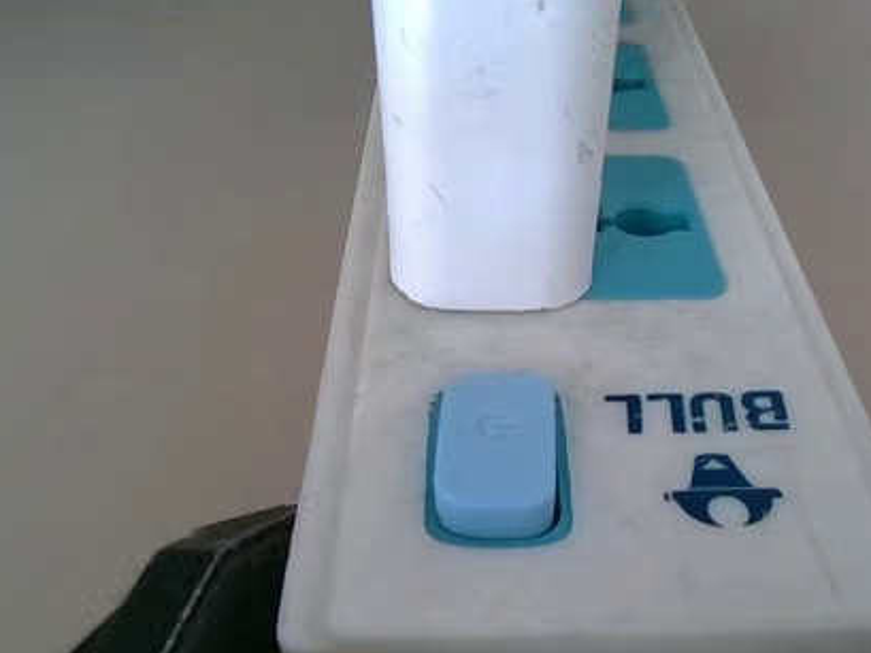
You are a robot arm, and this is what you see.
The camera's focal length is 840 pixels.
Question: If a cloth were dragged sideways across the view toward the left, which would be the final one it met, the small white squarish charger block at [725, 581] or the small blue button at [492, 483]?
Answer: the small blue button

Question: If a robot told to pick up whichever of the small blue button at [492, 483] or the small white squarish charger block at [725, 581] is on the left grabbed the wrong one, which did it grab?
Answer: the small white squarish charger block

